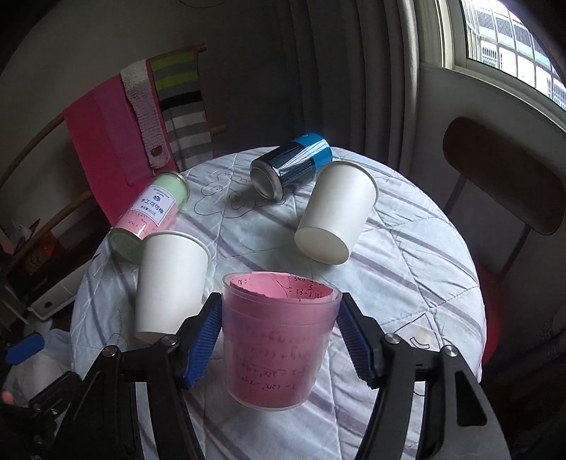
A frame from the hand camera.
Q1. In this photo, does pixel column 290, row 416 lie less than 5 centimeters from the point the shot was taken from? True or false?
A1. false

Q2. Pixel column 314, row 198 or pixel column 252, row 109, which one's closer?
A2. Going with pixel column 314, row 198.

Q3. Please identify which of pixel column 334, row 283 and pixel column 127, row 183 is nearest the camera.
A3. It looks like pixel column 334, row 283 is nearer.

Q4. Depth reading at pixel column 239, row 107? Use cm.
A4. Looks like 109.2 centimeters.

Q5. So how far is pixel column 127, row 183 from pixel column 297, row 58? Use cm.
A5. Around 102.1 centimeters, point to point.

